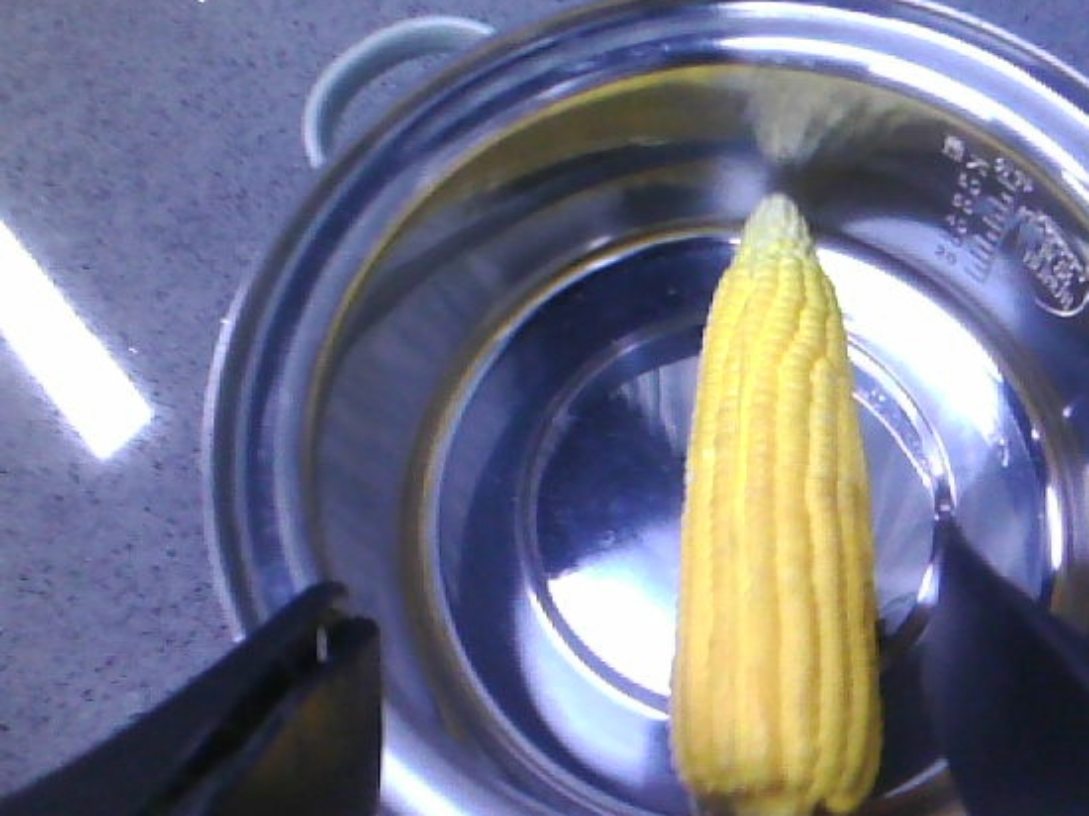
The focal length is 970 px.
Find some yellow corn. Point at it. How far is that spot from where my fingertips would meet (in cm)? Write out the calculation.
Where the fingertips would meet: at (652, 646), depth: about 11.7 cm
Yellow corn: at (777, 561), depth: about 23.1 cm
Forward = object depth - fingertip depth = 23.1 - 11.7 = 11.4 cm
Right of the fingertips: about 3.2 cm
Down from the fingertips: about 1.1 cm
Distance = sqrt(forward^2 + right^2 + down^2) = sqrt(11.4^2 + 3.2^2 + 1.1^2) = 11.9 cm
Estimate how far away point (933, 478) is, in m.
0.291
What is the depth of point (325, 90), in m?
0.279
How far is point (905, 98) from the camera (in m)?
0.256
